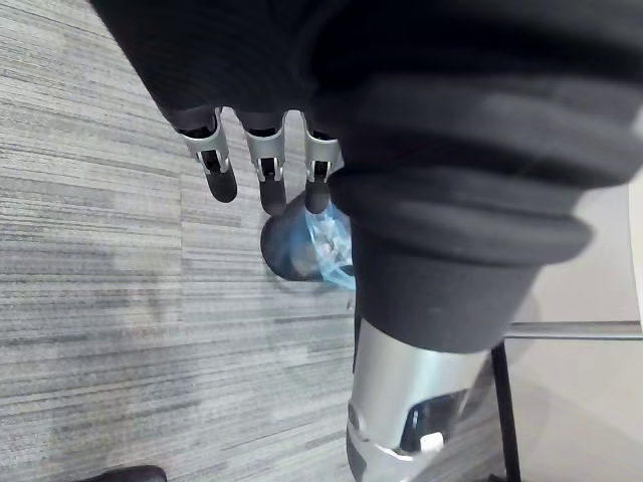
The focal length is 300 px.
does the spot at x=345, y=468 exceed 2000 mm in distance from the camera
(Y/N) N.
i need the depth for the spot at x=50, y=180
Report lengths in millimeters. 452 mm.
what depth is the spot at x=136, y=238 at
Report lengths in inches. 20.1 in.
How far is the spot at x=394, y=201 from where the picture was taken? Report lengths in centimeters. 6.2 cm.
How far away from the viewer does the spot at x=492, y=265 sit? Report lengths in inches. 2.5 in.
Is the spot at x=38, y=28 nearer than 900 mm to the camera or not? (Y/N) Y.
